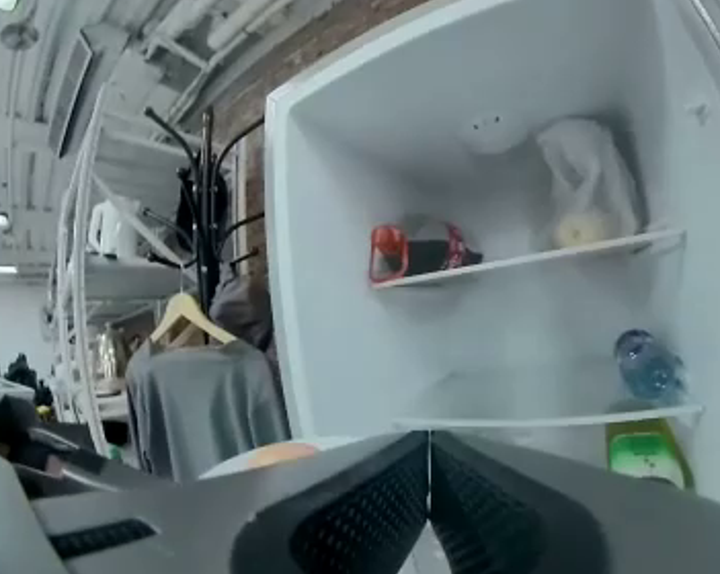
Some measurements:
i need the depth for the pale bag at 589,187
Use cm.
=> Approx. 34.3 cm.
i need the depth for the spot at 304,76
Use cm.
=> Approx. 34.4 cm.
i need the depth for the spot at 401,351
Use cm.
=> Approx. 48.9 cm.
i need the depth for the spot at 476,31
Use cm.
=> Approx. 23.7 cm.
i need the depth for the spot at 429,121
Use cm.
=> Approx. 38.5 cm.
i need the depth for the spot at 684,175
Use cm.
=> Approx. 19.3 cm.
